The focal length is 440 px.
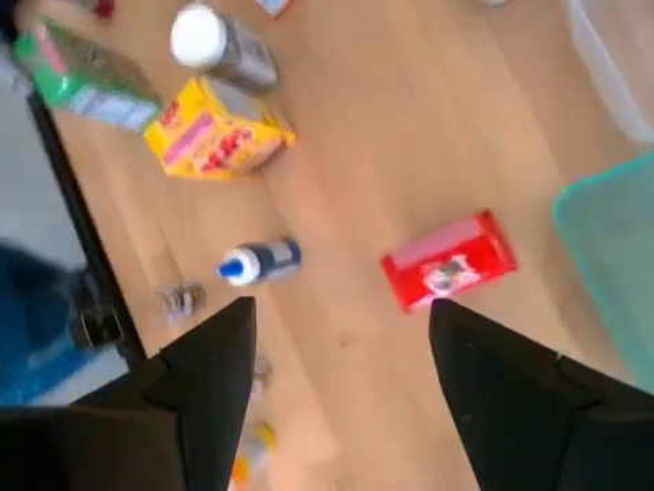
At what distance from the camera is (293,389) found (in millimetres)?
450

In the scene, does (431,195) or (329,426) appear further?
(329,426)

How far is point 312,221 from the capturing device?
0.429 m

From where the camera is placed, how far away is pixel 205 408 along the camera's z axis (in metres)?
0.067

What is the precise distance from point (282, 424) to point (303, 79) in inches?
13.68

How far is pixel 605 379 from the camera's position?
69 millimetres

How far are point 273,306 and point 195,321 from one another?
3.94 inches

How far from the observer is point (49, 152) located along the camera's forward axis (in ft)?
1.758

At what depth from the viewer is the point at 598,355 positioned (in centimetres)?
35.7

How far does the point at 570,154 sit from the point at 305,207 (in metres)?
0.227

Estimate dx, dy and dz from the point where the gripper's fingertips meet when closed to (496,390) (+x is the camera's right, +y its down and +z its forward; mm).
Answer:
(24, 7, -32)

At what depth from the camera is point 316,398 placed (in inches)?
17.41

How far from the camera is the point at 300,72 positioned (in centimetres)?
42.1

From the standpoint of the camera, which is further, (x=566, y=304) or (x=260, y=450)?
(x=260, y=450)

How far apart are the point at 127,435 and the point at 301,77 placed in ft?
1.370

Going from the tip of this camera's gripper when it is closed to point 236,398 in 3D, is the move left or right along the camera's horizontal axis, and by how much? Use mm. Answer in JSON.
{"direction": "left", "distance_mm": 23}

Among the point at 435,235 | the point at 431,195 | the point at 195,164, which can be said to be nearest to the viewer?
the point at 435,235

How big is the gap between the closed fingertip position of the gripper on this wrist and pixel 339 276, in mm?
315

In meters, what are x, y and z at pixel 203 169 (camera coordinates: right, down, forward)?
(-0.105, -0.064, 0.371)

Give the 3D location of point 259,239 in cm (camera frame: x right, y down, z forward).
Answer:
(-6.9, -0.6, 45.0)

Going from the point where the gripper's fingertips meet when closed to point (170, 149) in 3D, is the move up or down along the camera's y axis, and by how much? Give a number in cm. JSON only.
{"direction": "up", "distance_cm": 9.1}

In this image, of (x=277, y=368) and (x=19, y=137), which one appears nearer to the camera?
(x=277, y=368)

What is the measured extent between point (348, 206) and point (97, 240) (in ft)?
1.062

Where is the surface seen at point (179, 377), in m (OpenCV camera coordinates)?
(-0.022, 0.020, 0.065)

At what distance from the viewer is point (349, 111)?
40.8 centimetres

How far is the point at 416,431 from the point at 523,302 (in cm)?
15.4

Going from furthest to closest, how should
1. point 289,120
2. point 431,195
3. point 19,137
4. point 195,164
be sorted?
point 19,137 > point 289,120 > point 431,195 > point 195,164
